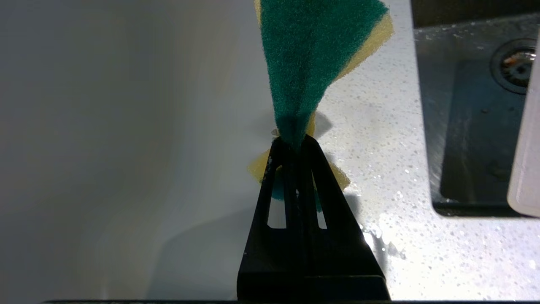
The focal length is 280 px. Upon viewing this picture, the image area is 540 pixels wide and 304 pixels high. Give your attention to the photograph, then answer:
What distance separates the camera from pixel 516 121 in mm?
322

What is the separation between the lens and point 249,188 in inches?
14.48

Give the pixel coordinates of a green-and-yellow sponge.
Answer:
(312, 55)

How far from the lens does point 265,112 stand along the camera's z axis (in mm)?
373
